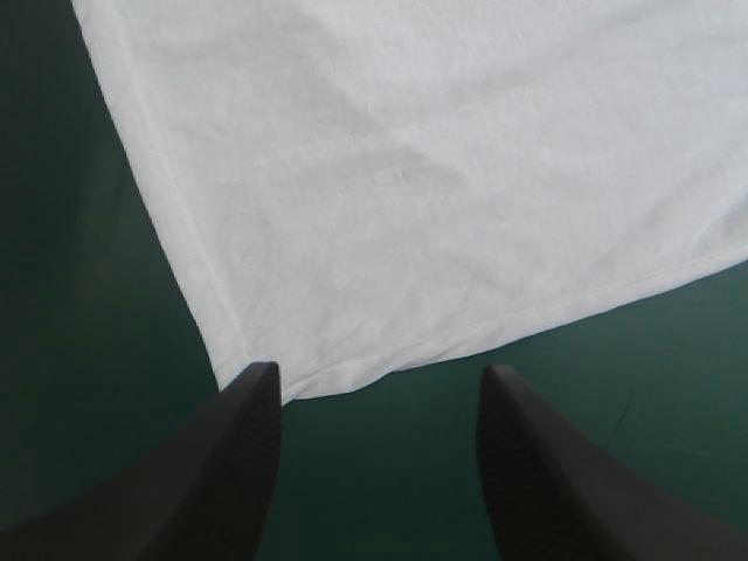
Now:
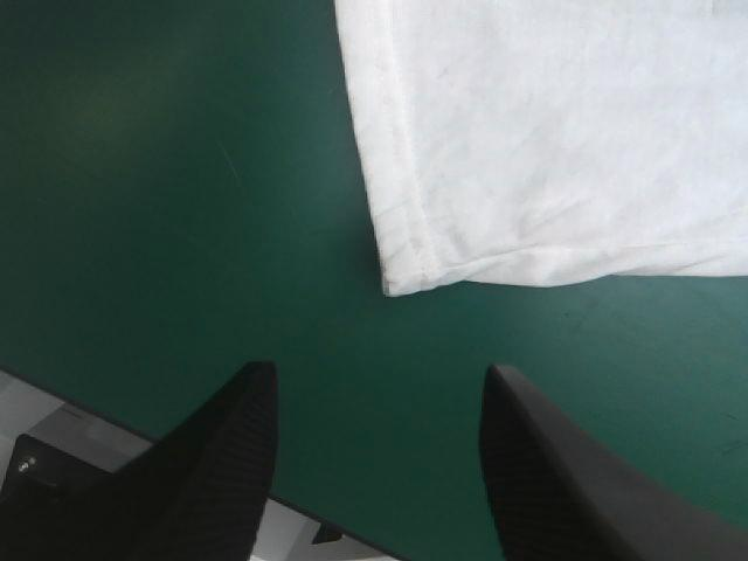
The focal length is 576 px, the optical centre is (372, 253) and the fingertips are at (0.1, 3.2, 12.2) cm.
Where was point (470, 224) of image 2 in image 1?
[286, 359]
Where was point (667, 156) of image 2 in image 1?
[407, 279]
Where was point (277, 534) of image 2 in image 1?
out of view
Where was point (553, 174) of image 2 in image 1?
[335, 309]
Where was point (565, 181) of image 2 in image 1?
[344, 312]
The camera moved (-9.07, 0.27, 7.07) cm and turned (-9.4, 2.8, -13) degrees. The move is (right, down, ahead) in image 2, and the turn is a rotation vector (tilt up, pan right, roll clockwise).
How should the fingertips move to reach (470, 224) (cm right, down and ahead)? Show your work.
Same point in image 1: (286, 359)
Lens distortion: small
Without the rotation = (286, 359) rotated by (9.4, -2.8, 13) degrees = (248, 240)
Shift in x = 248 - 470 = -222 px
Pixels from centre = 248 - 372 = -124 px
Depth = (focal length × move right - pixels from centre × move ahead) / shift = (576 × (-9.07) - (-124) × 7.07) / (-222) = (-5224.32 - (-876.68)) / (-222) = -4347.64 / (-222) = 19.6 cm
Right of the camera = (x - centre x) × depth / focal length = (470 - 372) × 19.6 / 576 = 3.3 cm
Down from the camera = (y - centre y) × depth / focal length = (224 - 253) × 19.6 / 576 = -1.0 cm
From the fingertips = (right, down, depth) - fingertips = (3.3, -1.0, 19.6) - (0.1, 3.2, 12.2) = (3.2, -4.2, 7.4) cm
Between the fingers? no
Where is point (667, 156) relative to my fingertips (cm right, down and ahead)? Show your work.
Same point in image 1: (407, 279)
Lens distortion: small
Without the rotation = (407, 279) rotated by (9.4, -2.8, 13) degrees = (383, 189)
Shift in x = 383 - 667 = -284 px
Pixels from centre = 383 - 372 = 11 px
Depth = (focal length × move right - pixels from centre × move ahead) / shift = (576 × (-9.07) - 11 × 7.07) / (-284) = (-5224.32 - 77.77) / (-284) = -5302.09 / (-284) = 18.7 cm
Right of the camera = (x - centre x) × depth / focal length = (667 - 372) × 18.7 / 576 = 9.6 cm
Down from the camera = (y - centre y) × depth / focal length = (156 - 253) × 18.7 / 576 = -3.1 cm
From the fingertips = (right, down, depth) - fingertips = (9.6, -3.1, 18.7) - (0.1, 3.2, 12.2) = (9.5, -6.3, 6.5) cm
Between the fingers? no
